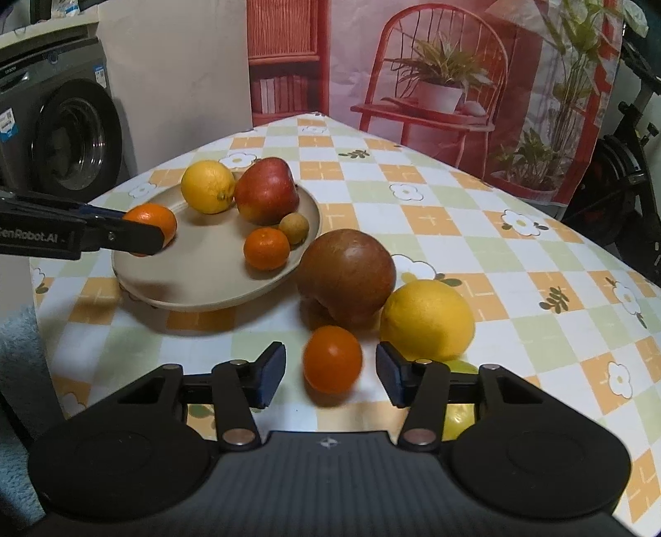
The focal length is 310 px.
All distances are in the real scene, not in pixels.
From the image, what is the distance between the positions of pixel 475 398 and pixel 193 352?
177 mm

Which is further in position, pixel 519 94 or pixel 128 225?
pixel 519 94

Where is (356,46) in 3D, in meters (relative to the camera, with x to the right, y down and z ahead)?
(0.070, -0.573, 0.628)

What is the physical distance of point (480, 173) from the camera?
2.966 ft

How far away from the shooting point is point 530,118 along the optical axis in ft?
2.465

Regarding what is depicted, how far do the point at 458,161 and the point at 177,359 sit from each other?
95.1 cm

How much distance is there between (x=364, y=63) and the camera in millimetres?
664

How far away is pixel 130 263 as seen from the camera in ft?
0.765

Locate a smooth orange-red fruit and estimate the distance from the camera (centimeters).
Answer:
(333, 358), 13.6 centimeters

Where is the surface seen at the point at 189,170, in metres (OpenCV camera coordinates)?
(-0.138, -0.100, 0.271)

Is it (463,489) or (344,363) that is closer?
(463,489)

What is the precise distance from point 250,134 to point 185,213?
10.03 inches

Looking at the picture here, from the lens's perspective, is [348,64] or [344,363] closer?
[344,363]

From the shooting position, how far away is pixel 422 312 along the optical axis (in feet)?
0.537

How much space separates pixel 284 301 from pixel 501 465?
198 millimetres

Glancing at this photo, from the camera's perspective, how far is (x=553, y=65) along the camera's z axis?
0.602 metres

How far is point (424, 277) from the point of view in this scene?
0.253 metres

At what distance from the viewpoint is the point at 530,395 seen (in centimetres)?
6.5
